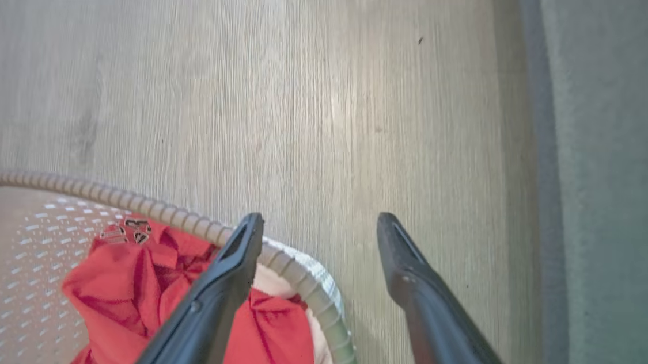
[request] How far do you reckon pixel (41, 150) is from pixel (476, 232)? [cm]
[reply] Somewhere around 53.5 cm.
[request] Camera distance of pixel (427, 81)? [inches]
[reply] 11.3 in from the camera.
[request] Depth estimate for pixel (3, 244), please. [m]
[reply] That's 0.211 m.
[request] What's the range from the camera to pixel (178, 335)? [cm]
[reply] About 6.5 cm from the camera.
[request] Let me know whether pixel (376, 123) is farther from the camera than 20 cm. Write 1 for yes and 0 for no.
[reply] 1
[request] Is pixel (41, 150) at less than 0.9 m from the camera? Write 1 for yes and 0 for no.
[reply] 1
